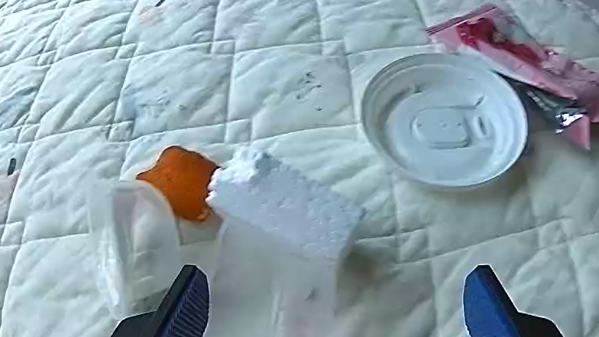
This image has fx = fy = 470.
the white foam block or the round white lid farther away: round white lid
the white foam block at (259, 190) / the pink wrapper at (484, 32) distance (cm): 20
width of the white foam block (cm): 3
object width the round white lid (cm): 9
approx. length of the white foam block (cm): 6
